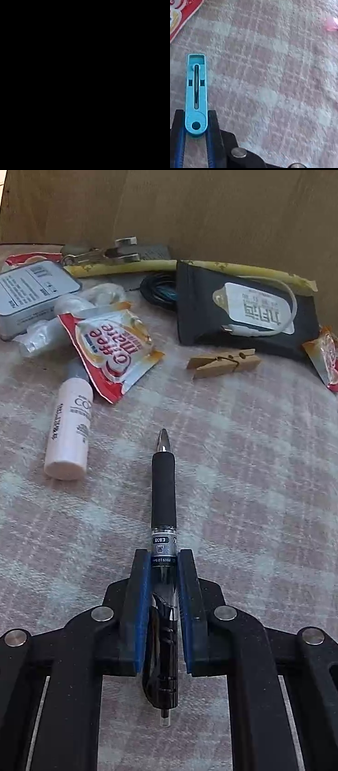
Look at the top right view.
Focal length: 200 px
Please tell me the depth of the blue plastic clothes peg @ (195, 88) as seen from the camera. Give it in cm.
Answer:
~12.0 centimeters
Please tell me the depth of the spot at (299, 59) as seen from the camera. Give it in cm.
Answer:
~15.2 centimeters
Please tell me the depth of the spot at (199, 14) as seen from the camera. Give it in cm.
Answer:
~14.8 centimeters
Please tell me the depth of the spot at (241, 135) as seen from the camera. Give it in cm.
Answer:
~13.2 centimeters
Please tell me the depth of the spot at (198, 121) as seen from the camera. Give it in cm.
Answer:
~10.8 centimeters
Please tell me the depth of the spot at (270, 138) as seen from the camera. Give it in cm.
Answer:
~13.5 centimeters
